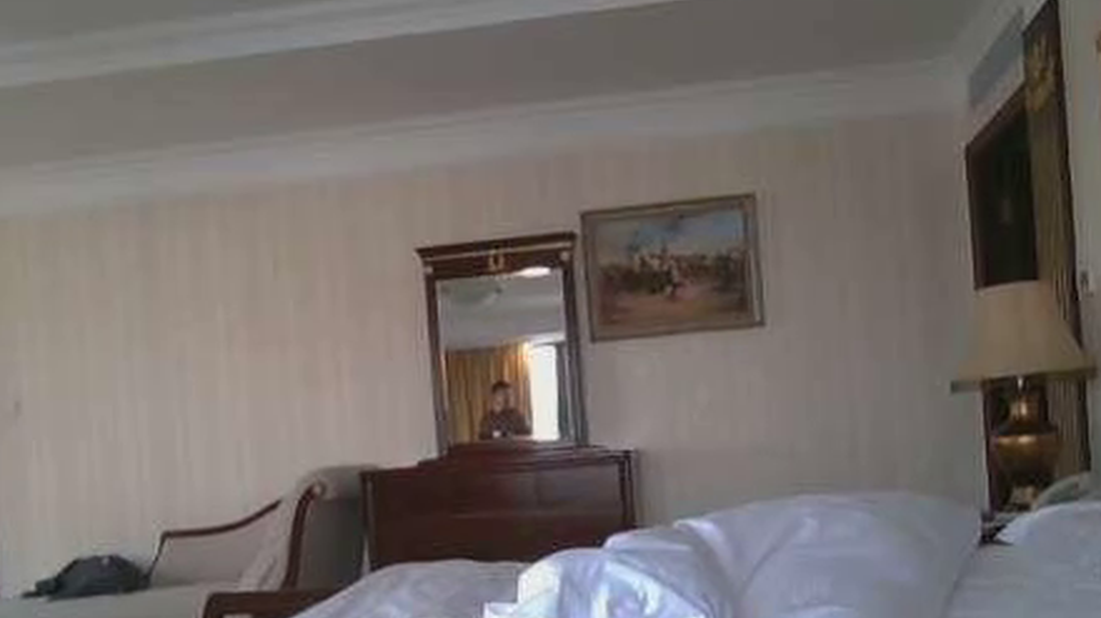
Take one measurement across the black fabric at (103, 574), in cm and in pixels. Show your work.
Actual size ≈ 46.4 cm
Opposite edges: (39, 581), (144, 570)
Apparent size = √((144 - 39)² + (581 - 570)²) = 106 px
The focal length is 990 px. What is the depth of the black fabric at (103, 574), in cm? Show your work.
Distance from the camera = focal length · actual size / apparent size = 990 · 46.4 / 106 = 433.4 cm
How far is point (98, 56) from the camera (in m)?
3.711
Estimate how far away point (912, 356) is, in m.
4.387
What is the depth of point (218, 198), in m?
4.724
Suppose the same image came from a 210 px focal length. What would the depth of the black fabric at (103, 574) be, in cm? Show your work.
Distance from the camera = focal length · actual size / apparent size = 210 · 46.4 / 106 = 91.9 cm
